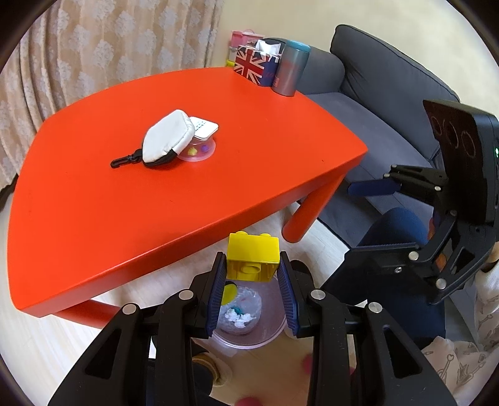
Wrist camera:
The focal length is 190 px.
[request] Would the yellow building block at pixel 253,258 overhang the gripper less than the flag-print box at pixel 255,65 does?
[reply] Yes.
[request] To describe the yellow building block at pixel 253,258 compared to the flag-print box at pixel 255,65 in real life, which word is accurate, bigger or smaller?
[reply] Smaller.
[request] A graduated filter darkens the photo progressively toward its top edge. Which of the grey tumbler or the yellow building block at pixel 253,258 gets darkened more?
[reply] The grey tumbler.
[request] Sorting items by how far they are from the camera, farthest first, does the grey tumbler come after the yellow building block at pixel 253,258?
[reply] No.
[request] Is `depth(the grey tumbler) - depth(the yellow building block at pixel 253,258)` positive or negative?
[reply] Positive.
